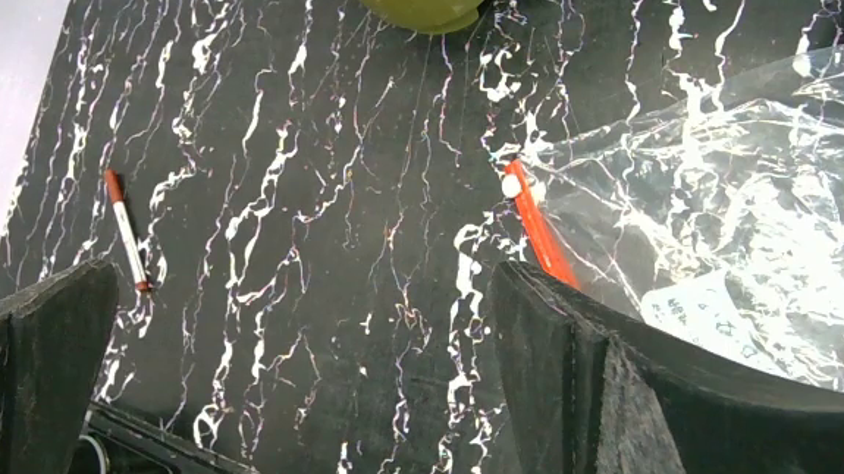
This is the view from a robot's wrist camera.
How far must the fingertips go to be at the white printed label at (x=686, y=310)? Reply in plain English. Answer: The gap from the gripper tips to the white printed label at (x=686, y=310) is around 30.8 cm.
